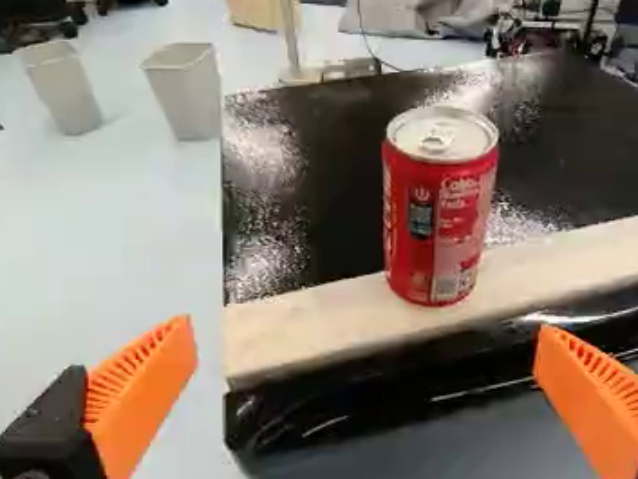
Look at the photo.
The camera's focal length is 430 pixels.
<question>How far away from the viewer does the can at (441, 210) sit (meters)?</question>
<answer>0.204 meters</answer>
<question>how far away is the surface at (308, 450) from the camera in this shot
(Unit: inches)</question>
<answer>9.1 inches</answer>
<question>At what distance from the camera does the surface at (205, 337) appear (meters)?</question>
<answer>1.248 meters</answer>
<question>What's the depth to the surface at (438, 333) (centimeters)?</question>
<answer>24.8 centimeters</answer>
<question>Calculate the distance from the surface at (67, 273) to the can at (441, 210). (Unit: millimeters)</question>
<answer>1576 millimeters</answer>
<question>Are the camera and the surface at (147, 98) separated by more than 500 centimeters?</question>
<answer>no</answer>
